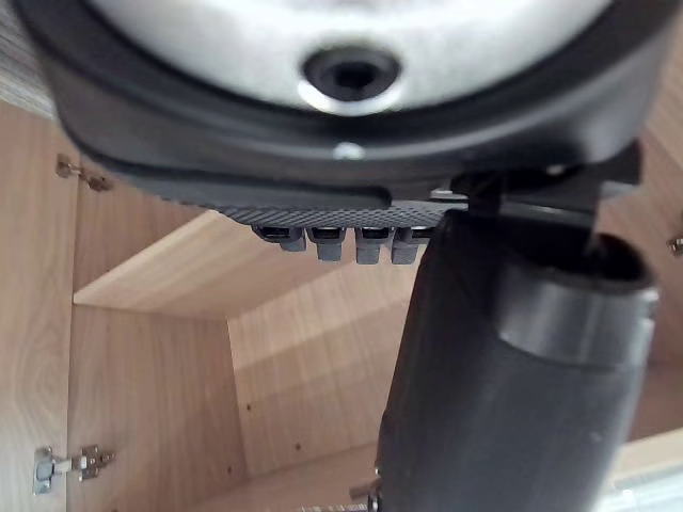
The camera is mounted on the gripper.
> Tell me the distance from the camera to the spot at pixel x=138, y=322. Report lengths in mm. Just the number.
512
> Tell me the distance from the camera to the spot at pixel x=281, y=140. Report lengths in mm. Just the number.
46
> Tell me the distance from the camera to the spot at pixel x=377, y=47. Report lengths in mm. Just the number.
39
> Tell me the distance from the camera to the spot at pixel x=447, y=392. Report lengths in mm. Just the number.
61
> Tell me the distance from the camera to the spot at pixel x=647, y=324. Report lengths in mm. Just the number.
46
